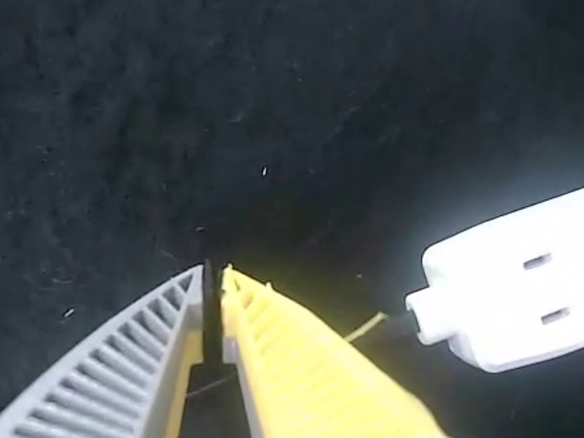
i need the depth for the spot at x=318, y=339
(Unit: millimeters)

101

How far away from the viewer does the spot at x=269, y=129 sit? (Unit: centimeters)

13.4

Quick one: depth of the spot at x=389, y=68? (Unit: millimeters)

137

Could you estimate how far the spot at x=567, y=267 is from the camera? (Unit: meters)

0.125

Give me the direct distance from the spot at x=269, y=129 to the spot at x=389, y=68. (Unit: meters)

0.032

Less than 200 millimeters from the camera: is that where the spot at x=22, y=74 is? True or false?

true

